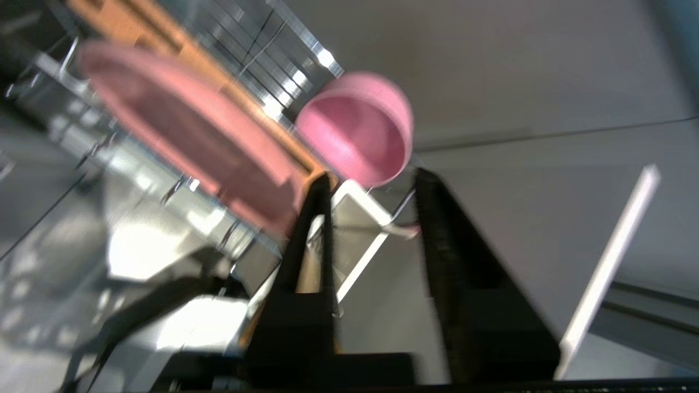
> What's the distance from my viewpoint to the spot at pixel [668, 325]? Use cm. Roughly is fine.
Approximately 48 cm.
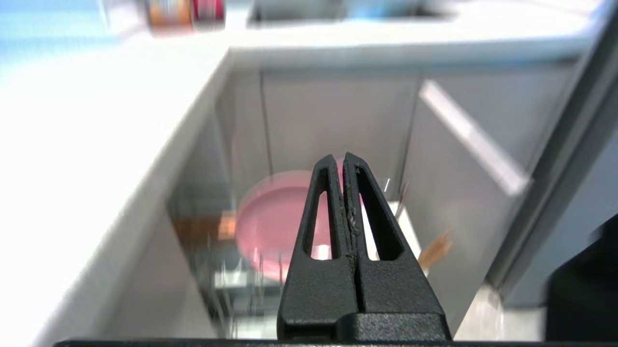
> What's the distance from my viewpoint to the spot at pixel [245, 38]? Use cm. Roughly is fine.
Approximately 56 cm.
